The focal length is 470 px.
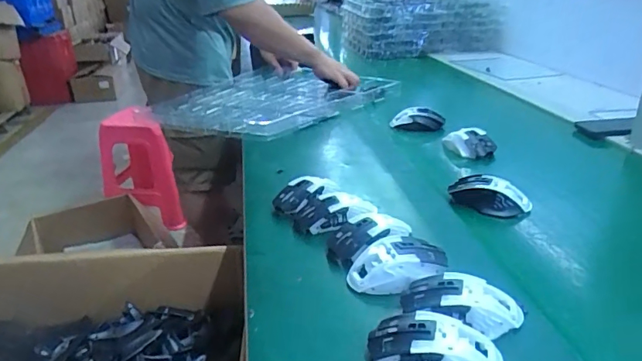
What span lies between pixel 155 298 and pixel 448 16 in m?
1.434

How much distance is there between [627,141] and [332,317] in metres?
0.700

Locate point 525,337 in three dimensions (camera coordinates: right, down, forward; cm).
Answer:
(19.9, 15.2, 45.8)

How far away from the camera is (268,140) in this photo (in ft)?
3.151

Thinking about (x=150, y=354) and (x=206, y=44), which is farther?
(x=206, y=44)

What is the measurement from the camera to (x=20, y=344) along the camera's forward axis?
752mm

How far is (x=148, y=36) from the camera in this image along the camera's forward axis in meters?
1.427

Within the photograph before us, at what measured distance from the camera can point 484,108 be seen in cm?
115.2

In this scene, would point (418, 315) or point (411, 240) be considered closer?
point (418, 315)

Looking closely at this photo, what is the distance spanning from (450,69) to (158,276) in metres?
1.196

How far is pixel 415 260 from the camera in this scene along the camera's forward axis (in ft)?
1.719

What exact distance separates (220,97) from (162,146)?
0.834 meters

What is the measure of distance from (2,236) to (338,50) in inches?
70.08

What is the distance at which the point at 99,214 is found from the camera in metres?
1.946

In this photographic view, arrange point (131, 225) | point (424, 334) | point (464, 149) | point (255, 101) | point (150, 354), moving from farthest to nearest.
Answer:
point (131, 225) → point (255, 101) → point (464, 149) → point (150, 354) → point (424, 334)

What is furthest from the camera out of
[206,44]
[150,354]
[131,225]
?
[131,225]

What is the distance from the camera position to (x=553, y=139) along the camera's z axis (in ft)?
3.079

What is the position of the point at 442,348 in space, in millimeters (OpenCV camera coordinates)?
(104, 144, 406)

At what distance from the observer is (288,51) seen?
1.314 metres

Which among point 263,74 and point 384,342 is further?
point 263,74

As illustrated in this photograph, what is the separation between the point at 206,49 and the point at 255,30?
1.205 ft

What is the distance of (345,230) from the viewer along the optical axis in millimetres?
600

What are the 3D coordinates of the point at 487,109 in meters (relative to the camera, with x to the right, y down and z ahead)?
(0.405, -0.172, 1.144)
